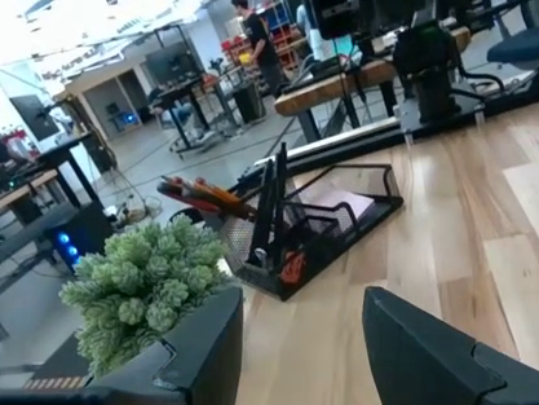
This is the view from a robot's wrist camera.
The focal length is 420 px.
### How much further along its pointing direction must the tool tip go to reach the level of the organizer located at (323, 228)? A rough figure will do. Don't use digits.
fourteen inches

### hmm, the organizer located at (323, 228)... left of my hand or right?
right

